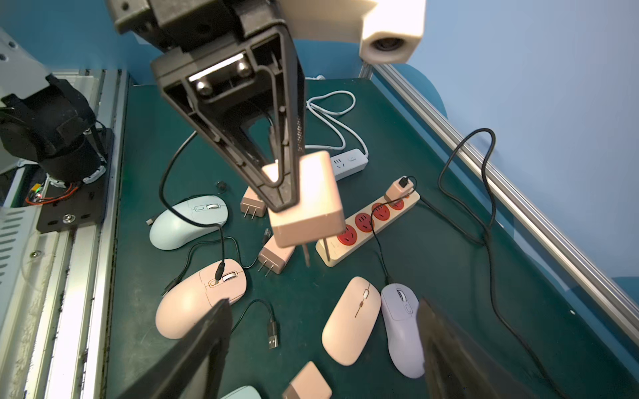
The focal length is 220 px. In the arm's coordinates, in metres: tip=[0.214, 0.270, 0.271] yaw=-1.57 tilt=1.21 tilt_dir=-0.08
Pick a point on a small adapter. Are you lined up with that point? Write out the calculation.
Small adapter: at (399, 188)
Where the gripper would land if it went straight down: (271, 375)
Gap right in the picture ≈ 0.204 m
Gap up in the picture ≈ 0.277 m
Picture right, in the arm's axes = (cos(yaw), sin(yaw)) = (cos(-1.57), sin(-1.57)) = (0.001, -1.000)
Picture up, in the arm's axes = (-sin(yaw), cos(yaw)) = (1.000, 0.001)
Move = gap right * picture right + gap up * picture up = 0.204 * (0.001, -1.000) + 0.277 * (1.000, 0.001) = (0.277, -0.204) m
Target = tip + move = (0.214, 0.270) + (0.277, -0.204) = (0.491, 0.066) m
Distance to move = sqrt(0.277^2 + (-0.204)^2) = 0.344 m
Lined up (within 0.02 m)? 0.344 >= 0.02, so no
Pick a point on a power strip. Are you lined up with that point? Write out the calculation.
Power strip: at (366, 221)
Where the gripper would land if it went straight down: (271, 375)
Gap right in the picture ≈ 0.144 m
Gap up in the picture ≈ 0.221 m
Picture right, in the arm's axes = (cos(yaw), sin(yaw)) = (cos(-1.57), sin(-1.57)) = (0.001, -1.000)
Picture up, in the arm's axes = (-sin(yaw), cos(yaw)) = (1.000, 0.001)
Move = gap right * picture right + gap up * picture up = 0.144 * (0.001, -1.000) + 0.221 * (1.000, 0.001) = (0.221, -0.144) m
Target = tip + move = (0.214, 0.270) + (0.221, -0.144) = (0.435, 0.126) m
Distance to move = sqrt(0.221^2 + (-0.144)^2) = 0.264 m
Lined up (within 0.02 m)? 0.264 >= 0.02, so no
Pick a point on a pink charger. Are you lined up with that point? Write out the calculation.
Pink charger: at (311, 207)
Where the gripper would land if it went straight down: (271, 375)
Gap right in the picture ≈ -0.005 m (measured parallel to the ground, though from here the point appears right of the landing spot)
Gap up in the picture ≈ 0.055 m
Picture right, in the arm's axes = (cos(yaw), sin(yaw)) = (cos(-1.57), sin(-1.57)) = (0.001, -1.000)
Picture up, in the arm's axes = (-sin(yaw), cos(yaw)) = (1.000, 0.001)
Move = gap right * picture right + gap up * picture up = -0.005 * (0.001, -1.000) + 0.055 * (1.000, 0.001) = (0.055, 0.005) m
Target = tip + move = (0.214, 0.270) + (0.055, 0.005) = (0.269, 0.275) m
Distance to move = sqrt(0.055^2 + 0.005^2) = 0.055 m
Lined up (within 0.02 m)? 0.055 >= 0.02, so no
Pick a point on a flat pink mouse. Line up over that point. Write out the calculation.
Flat pink mouse: at (348, 321)
Where the gripper would land if it went straight down: (271, 375)
Gap right in the picture ≈ 0.100 m
Gap up in the picture ≈ 0.059 m
Picture right, in the arm's axes = (cos(yaw), sin(yaw)) = (cos(-1.57), sin(-1.57)) = (0.001, -1.000)
Picture up, in the arm's axes = (-sin(yaw), cos(yaw)) = (1.000, 0.001)
Move = gap right * picture right + gap up * picture up = 0.100 * (0.001, -1.000) + 0.059 * (1.000, 0.001) = (0.059, -0.100) m
Target = tip + move = (0.214, 0.270) + (0.059, -0.100) = (0.273, 0.170) m
Distance to move = sqrt(0.059^2 + (-0.100)^2) = 0.116 m
Lined up before moving (within 0.02 m)? 0.116 >= 0.02, so no
